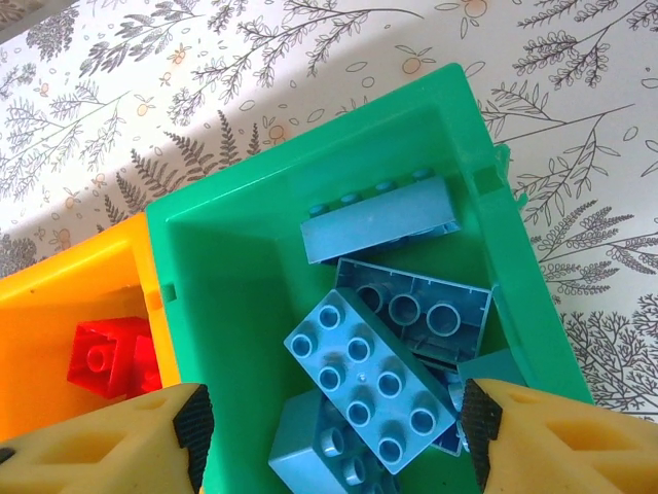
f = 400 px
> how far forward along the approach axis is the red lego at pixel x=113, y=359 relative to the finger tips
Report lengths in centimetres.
Along the tool axis, the red lego at pixel x=113, y=359 sits beyond the tool tip by 8.9 cm.
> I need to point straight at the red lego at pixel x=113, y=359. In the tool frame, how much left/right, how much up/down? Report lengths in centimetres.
Aligning the claw with the red lego at pixel x=113, y=359 in the tool frame takes 11.0 cm to the left and 6.4 cm down.
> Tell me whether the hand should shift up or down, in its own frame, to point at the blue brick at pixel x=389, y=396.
In the gripper's own frame, the vertical direction toward the blue brick at pixel x=389, y=396 is down.
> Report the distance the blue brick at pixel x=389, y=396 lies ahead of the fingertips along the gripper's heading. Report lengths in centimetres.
Along the gripper's pointing direction, the blue brick at pixel x=389, y=396 lies ahead of the fingertips by 3.4 cm.
